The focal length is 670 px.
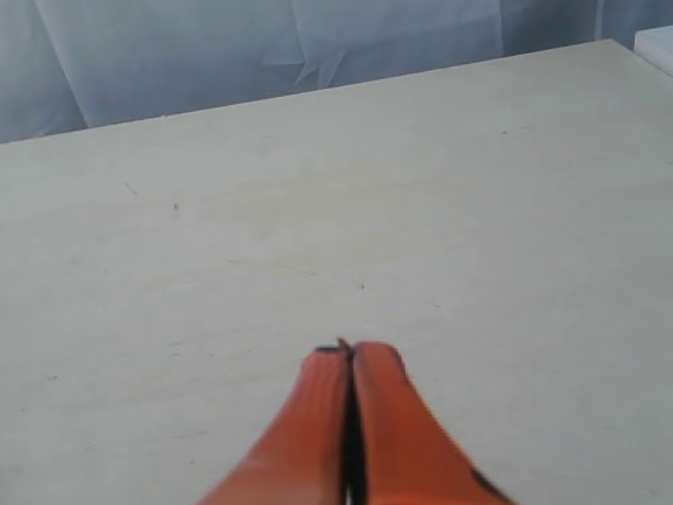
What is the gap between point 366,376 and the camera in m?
0.10

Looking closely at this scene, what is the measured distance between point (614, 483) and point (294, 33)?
54.2cm

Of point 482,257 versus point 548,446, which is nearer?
point 548,446

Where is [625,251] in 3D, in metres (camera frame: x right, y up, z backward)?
(0.172, 0.000, -0.397)

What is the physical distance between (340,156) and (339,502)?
47.6 centimetres

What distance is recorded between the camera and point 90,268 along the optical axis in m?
0.47

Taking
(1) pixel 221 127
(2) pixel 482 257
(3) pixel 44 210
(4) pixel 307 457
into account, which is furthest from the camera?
(1) pixel 221 127

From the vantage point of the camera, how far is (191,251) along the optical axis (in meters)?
0.46

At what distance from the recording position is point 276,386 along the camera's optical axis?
354 millimetres

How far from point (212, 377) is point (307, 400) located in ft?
0.93

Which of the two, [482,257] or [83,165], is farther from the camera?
[83,165]

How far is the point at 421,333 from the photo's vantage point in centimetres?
36.9

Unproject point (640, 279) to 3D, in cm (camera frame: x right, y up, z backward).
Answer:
(17.1, -1.5, -37.7)

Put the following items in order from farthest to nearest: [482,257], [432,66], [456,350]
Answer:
[432,66]
[482,257]
[456,350]

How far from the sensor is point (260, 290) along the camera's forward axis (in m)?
0.42

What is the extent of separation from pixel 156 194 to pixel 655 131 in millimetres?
386

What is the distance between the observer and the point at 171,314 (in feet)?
1.35

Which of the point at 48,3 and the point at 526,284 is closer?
the point at 526,284

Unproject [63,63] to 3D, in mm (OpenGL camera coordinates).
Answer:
(-275, 191, -682)

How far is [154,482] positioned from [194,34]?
1.603 ft

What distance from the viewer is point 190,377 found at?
370 millimetres

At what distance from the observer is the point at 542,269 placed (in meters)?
0.40

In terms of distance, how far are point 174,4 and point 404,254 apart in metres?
0.40
